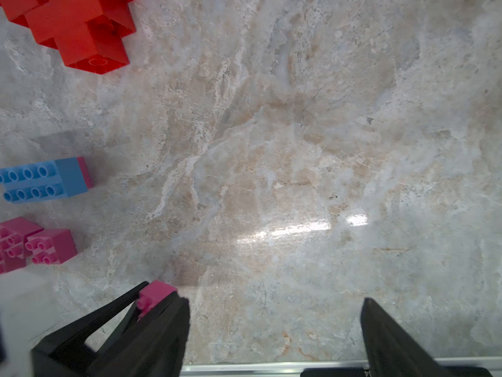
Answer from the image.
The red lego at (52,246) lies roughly 28.5 cm from the fingertips.
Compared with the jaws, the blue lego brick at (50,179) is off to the left.
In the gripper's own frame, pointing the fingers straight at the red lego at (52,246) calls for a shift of 25.1 cm left and 6.9 cm down.
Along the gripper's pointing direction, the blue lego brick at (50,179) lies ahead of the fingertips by 10.5 cm.
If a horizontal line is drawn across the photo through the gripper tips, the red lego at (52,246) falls above it.
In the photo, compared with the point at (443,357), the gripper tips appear higher.
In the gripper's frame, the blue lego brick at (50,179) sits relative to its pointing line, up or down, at 1.2 cm up.
